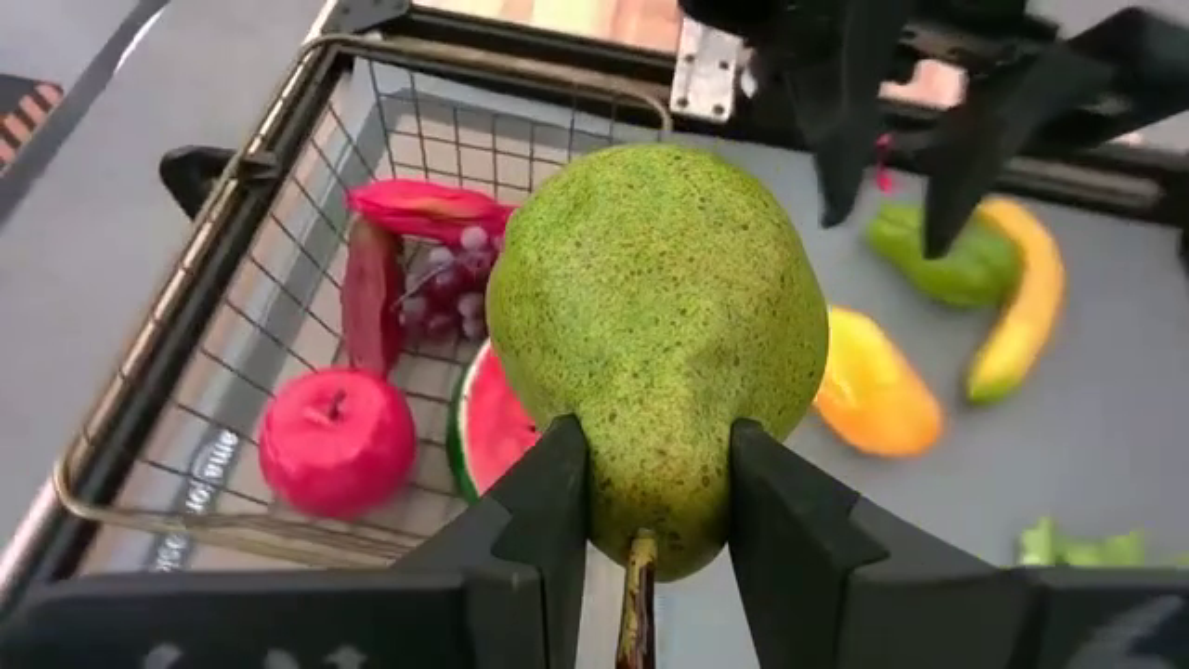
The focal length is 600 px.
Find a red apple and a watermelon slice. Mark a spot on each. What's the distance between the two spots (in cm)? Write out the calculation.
Red apple: at (337, 428), depth ≈ 28.3 cm
Watermelon slice: at (489, 433), depth ≈ 33.1 cm
Gap across the image ≈ 6.4 cm
Depth gap = 33.1 − 28.3 = 4.8 cm
Straight-line distance = √(gap across the image² + depth gap²) = √(6.4² + 4.8²) = 8.0 cm
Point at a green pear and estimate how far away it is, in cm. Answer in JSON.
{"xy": [658, 305], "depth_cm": 9.4}
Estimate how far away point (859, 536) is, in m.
0.065
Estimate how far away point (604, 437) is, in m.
0.090
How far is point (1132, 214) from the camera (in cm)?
49.5
